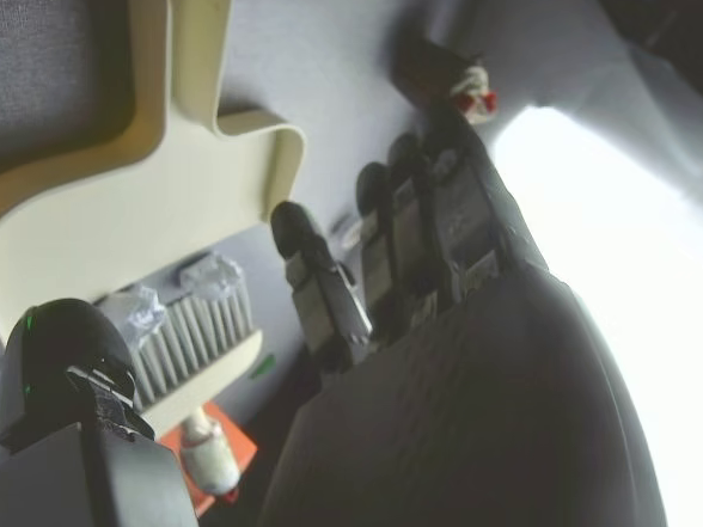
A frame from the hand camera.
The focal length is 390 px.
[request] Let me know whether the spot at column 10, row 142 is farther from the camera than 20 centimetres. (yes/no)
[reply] No.
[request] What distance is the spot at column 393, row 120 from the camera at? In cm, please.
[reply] 38.2 centimetres.
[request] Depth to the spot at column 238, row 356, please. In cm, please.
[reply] 35.8 centimetres.
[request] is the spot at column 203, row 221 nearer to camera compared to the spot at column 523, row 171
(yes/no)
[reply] Yes.
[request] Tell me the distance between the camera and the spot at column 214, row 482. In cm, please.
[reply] 36.0 centimetres.
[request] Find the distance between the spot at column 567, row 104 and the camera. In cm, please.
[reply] 33.4 centimetres.
